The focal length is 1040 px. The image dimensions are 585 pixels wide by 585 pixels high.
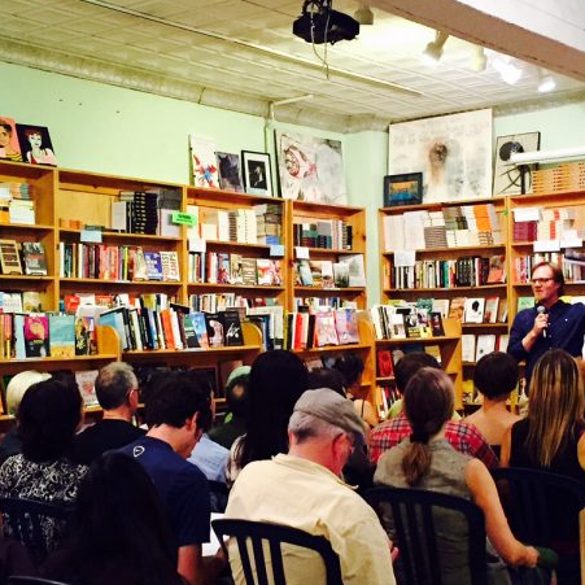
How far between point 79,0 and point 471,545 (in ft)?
15.0

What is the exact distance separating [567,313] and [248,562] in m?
4.61

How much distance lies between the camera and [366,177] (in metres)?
10.1

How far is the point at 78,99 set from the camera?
7.73 meters

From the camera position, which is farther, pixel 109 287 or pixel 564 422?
pixel 109 287

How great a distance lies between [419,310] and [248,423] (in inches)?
236

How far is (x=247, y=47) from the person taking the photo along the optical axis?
24.8 ft

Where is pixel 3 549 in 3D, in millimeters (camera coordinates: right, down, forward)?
(-735, 653, 2577)

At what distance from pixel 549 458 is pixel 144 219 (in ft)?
15.1

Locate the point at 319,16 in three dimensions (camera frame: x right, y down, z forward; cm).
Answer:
(16, -164, 621)

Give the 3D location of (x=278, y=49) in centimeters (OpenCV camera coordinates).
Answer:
(-11, -179, 770)

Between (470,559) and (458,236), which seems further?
(458,236)

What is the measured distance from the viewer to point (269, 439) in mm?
3623

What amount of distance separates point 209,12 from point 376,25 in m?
1.16

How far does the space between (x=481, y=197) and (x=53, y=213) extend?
4012 millimetres

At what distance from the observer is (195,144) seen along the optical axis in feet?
28.2

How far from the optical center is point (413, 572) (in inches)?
133

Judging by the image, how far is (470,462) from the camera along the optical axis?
3.39m

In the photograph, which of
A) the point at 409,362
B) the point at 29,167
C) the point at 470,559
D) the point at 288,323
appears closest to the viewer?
the point at 470,559

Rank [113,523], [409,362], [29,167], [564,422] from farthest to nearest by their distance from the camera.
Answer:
[29,167], [409,362], [564,422], [113,523]

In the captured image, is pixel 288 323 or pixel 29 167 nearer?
pixel 29 167

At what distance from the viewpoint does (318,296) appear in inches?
384

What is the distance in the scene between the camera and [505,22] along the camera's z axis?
5.30 m
